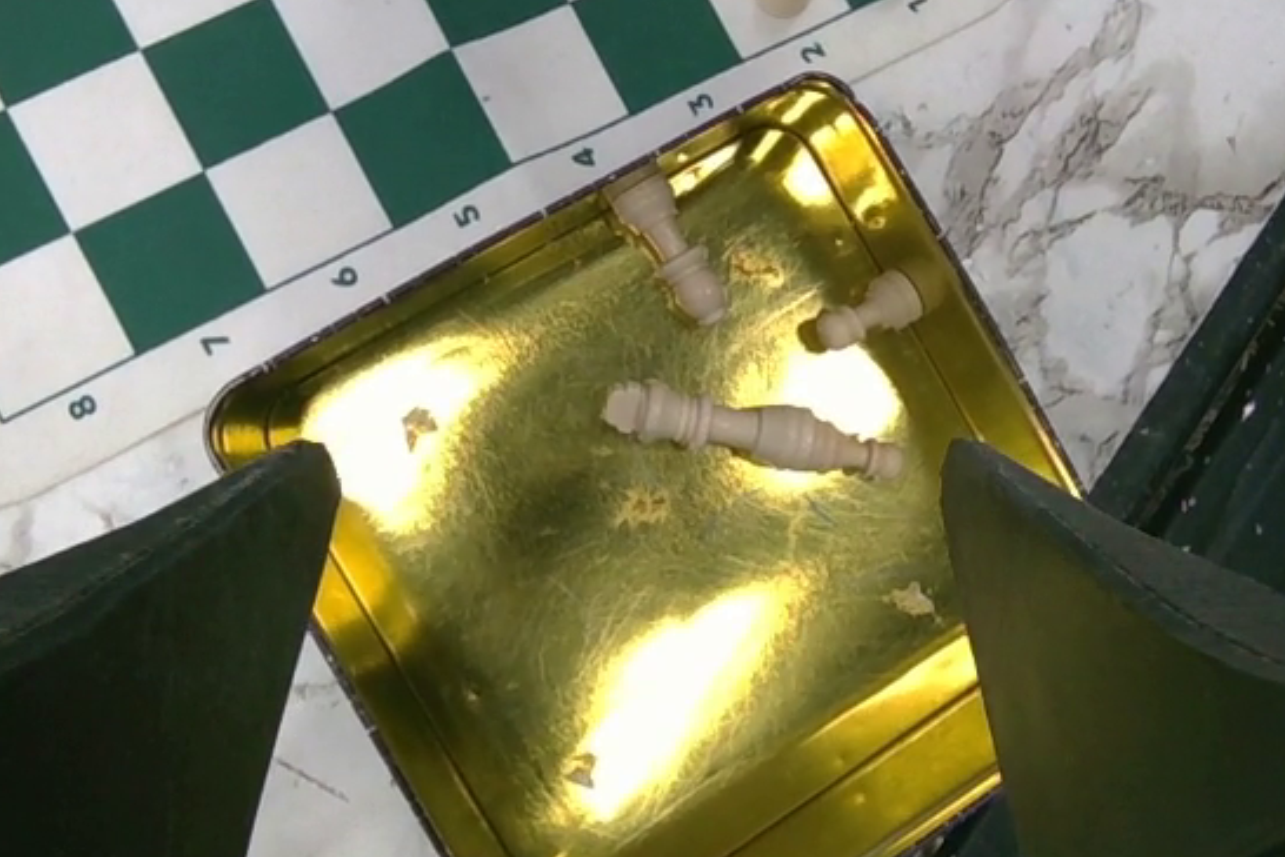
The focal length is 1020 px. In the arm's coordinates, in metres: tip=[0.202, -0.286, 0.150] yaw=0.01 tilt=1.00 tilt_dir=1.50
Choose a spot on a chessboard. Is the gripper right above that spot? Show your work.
Chessboard: pixel (229, 74)
Going straight down, the gripper lands at: (594, 463)
Error right in the picture ≈ -0.100 m
Error up in the picture ≈ 0.105 m
Picture right, in the arm's axes = (cos(yaw), sin(yaw)) = (cos(0.01), sin(0.01)) = (1.000, 0.010)
Picture up, in the arm's axes = (-sin(yaw), cos(yaw)) = (-0.010, 1.000)
Move = error right · picture right + error up · picture up = -0.100 · (1.000, 0.010) + 0.105 · (-0.010, 1.000) = (-0.101, 0.104) m
Goal = tip + move = (0.202, -0.286) + (-0.101, 0.104) = (0.101, -0.182) m
Distance to move = √((-0.101)² + 0.104²) = 0.145 m
Lined up (within 0.02 m)? 0.145 ≥ 0.02, so no
